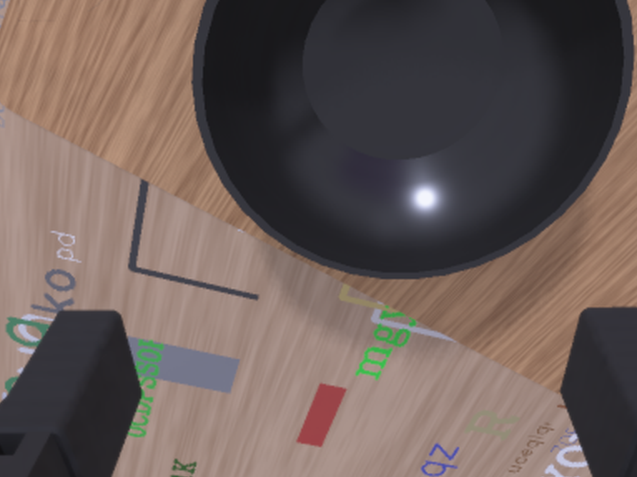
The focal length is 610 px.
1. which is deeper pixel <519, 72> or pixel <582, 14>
Pixel <519, 72>.
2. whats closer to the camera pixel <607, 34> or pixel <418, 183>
Pixel <607, 34>.
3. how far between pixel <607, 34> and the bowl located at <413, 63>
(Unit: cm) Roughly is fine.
6 cm.
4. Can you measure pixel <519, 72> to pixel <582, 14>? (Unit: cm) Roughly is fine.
3 cm.
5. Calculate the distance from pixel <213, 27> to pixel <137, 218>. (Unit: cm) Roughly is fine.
10 cm.
